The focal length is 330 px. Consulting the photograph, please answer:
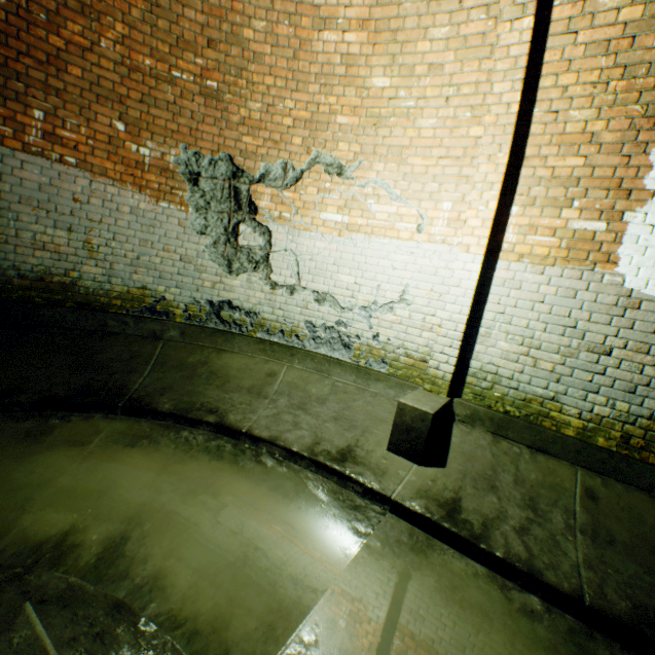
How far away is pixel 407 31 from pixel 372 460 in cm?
417

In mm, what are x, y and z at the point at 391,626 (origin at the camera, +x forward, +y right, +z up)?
(1711, 331, -1554)

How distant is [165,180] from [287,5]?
2350 mm

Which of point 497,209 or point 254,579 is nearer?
point 254,579

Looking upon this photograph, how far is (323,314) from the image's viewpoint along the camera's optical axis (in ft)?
14.5

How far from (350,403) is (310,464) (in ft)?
3.53

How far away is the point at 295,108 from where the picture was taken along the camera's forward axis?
3.99 metres

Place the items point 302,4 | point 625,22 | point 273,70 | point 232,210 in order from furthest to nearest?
point 232,210 > point 273,70 > point 302,4 > point 625,22

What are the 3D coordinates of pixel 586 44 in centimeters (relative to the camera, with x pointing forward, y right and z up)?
(271, 214, 234)

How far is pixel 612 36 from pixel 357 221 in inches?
104

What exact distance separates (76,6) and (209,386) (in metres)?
4.12

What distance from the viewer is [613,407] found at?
302 centimetres

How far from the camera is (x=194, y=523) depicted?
2101 millimetres

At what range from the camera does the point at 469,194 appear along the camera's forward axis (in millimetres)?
3583

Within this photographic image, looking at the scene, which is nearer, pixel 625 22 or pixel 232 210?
pixel 625 22

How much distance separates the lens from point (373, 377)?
4113 mm

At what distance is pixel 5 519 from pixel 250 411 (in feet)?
6.46

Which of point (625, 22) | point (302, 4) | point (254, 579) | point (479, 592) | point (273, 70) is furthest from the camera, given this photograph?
point (273, 70)

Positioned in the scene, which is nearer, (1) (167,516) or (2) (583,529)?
(1) (167,516)

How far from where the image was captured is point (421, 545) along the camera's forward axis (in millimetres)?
2330

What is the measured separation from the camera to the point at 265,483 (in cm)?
264

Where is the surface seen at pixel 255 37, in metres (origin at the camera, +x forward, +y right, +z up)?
(3.62, -0.79, 3.19)

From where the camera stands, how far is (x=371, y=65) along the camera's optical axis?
3532 millimetres
